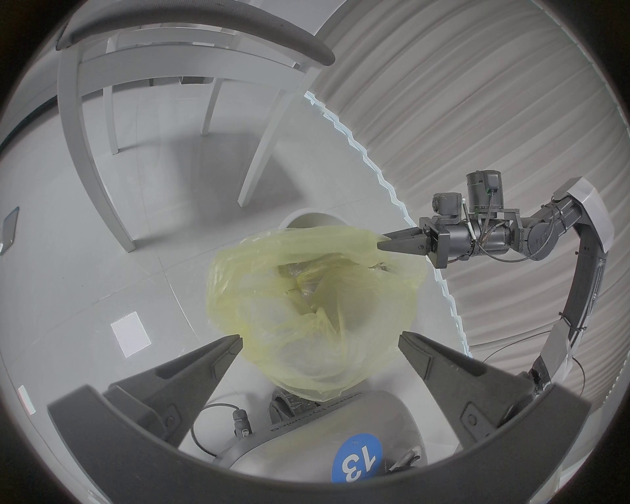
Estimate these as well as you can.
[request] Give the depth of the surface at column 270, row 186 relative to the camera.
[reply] 23.2 inches
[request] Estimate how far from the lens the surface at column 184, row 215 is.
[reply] 15.0 inches
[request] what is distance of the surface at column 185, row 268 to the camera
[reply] 13.4 inches
